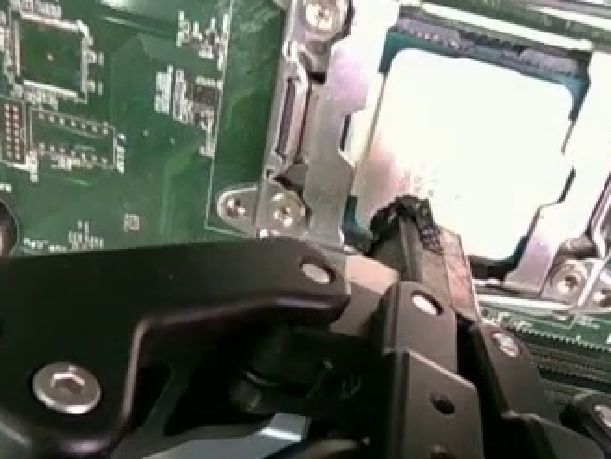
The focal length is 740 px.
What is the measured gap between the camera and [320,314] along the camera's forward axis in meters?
0.11

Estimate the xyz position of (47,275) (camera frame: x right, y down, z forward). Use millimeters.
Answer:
(-29, 5, 86)

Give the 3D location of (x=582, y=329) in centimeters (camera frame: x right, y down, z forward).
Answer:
(7.2, 2.6, 18.6)

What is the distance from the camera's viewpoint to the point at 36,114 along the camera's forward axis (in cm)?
18.1

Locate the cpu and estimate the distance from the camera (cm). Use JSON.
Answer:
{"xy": [487, 144], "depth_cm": 15.8}

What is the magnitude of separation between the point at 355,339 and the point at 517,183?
7.0 cm

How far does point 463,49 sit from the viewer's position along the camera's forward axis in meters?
0.15

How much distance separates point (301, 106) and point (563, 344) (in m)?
0.09

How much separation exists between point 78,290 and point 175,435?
0.03 meters

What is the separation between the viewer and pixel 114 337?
0.268ft

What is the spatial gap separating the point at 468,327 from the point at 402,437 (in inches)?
1.90

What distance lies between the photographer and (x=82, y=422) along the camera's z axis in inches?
2.74

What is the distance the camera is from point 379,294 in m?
0.12

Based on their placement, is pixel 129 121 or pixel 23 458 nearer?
pixel 23 458

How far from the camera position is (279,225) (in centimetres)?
17.8

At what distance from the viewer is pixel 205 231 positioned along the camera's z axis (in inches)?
7.45

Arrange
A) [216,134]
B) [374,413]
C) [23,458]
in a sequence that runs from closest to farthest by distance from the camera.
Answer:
1. [23,458]
2. [374,413]
3. [216,134]

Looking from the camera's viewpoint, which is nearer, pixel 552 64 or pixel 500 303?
pixel 552 64
